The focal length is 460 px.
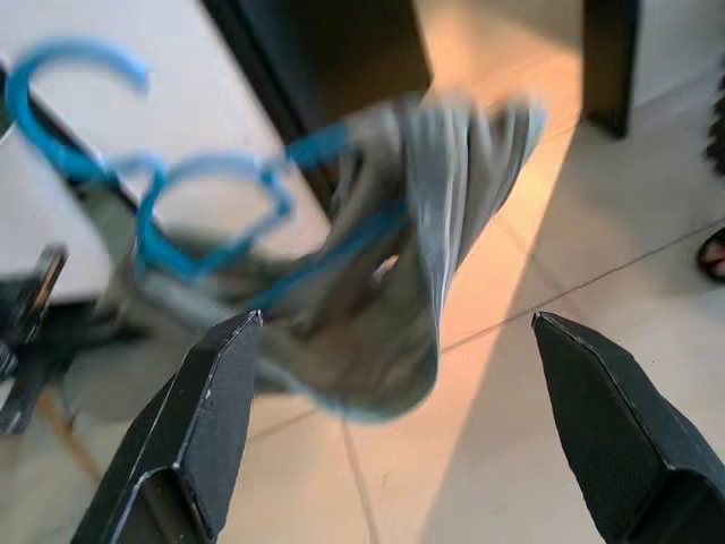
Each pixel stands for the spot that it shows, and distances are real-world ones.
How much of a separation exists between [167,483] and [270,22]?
1.014m

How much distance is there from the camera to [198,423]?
2.87 inches

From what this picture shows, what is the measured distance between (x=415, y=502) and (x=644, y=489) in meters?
0.908

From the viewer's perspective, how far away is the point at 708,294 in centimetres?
88.8

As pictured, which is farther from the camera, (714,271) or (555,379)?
(714,271)

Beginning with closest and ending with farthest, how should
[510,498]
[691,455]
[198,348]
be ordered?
[691,455] < [198,348] < [510,498]

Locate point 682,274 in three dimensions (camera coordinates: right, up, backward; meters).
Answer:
(0.662, -0.023, -0.926)

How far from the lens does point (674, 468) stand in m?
0.064

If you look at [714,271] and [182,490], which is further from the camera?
[714,271]

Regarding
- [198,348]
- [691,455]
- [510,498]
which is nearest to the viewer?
[691,455]

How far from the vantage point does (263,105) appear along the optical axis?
2.954 ft

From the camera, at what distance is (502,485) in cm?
83.5

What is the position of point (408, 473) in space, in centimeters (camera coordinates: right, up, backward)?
(9.7, -41.7, -90.2)

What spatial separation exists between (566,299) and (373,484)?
0.565 m

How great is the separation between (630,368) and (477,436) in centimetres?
89.3

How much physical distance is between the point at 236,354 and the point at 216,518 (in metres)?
0.029

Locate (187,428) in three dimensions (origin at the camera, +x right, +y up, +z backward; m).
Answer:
(-0.027, -0.026, -0.072)

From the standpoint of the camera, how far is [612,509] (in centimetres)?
7.8

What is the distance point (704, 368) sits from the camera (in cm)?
81.5

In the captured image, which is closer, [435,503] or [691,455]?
[691,455]

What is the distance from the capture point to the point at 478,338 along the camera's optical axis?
1.012m

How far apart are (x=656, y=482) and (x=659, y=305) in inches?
39.79

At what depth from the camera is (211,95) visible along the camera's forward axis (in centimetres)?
86.6
